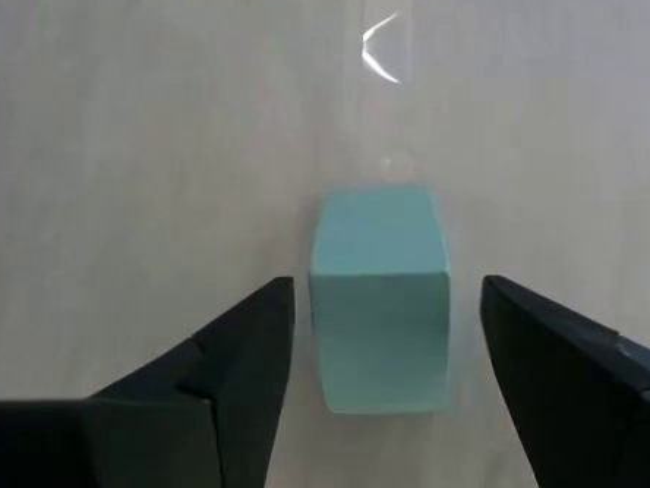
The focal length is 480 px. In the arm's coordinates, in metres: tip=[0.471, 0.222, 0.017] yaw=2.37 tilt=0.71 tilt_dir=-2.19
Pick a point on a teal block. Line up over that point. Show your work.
Teal block: at (381, 296)
Going straight down, the gripper lands at: (400, 301)
Gap right in the picture ≈ -0.004 m
Gap up in the picture ≈ 0.000 m
Picture right, in the arm's axes = (cos(yaw), sin(yaw)) = (cos(2.37), sin(2.37)) = (-0.717, 0.697)
Picture up, in the arm's axes = (-sin(yaw), cos(yaw)) = (-0.697, -0.717)
Move = gap right · picture right + gap up · picture up = -0.004 · (-0.717, 0.697) + 0.000 · (-0.697, -0.717) = (0.003, -0.003) m
Goal = tip + move = (0.471, 0.222) + (0.003, -0.003) = (0.474, 0.219) m
Distance to move = √(0.003² + (-0.003)²) = 0.004 m
Lined up already (within 0.02 m)? 0.004 < 0.02, so yes
